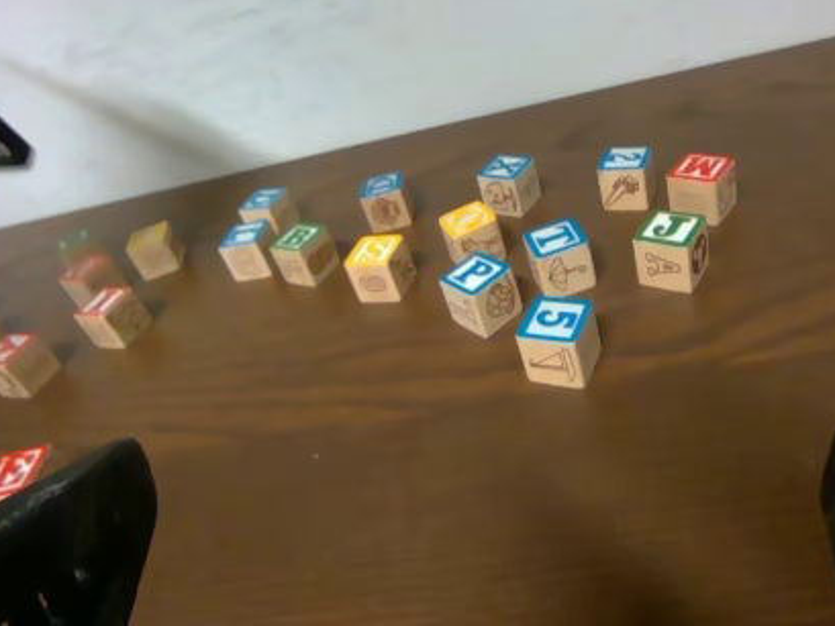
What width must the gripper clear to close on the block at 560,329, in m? 0.038
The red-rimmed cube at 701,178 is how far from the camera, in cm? 37.6
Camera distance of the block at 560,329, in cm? 30.3
